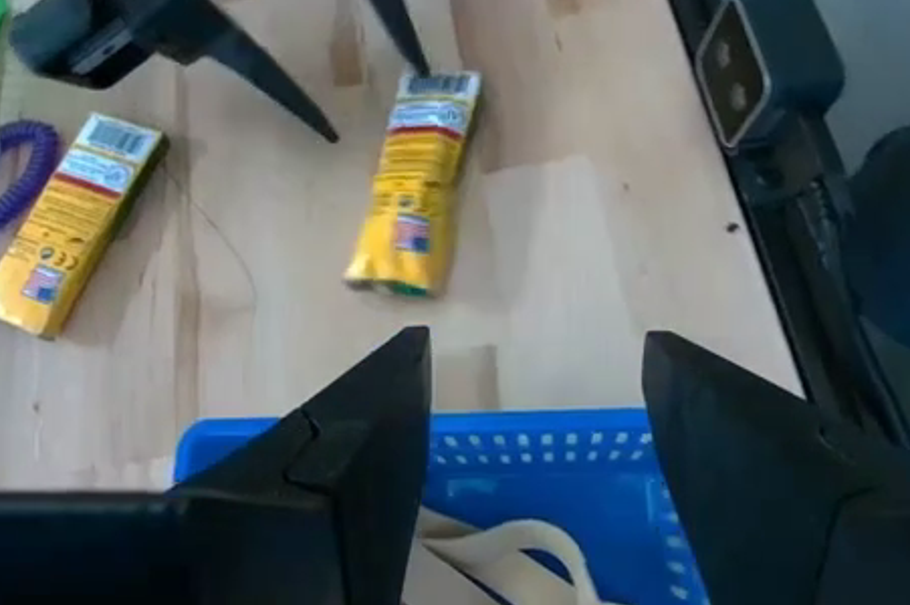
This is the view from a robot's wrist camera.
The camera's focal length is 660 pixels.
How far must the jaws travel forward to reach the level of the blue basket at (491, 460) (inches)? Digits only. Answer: 3.2
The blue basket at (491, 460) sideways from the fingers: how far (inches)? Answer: left 0.2
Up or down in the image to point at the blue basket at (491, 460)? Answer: down
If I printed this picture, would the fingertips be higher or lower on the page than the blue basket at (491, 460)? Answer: higher
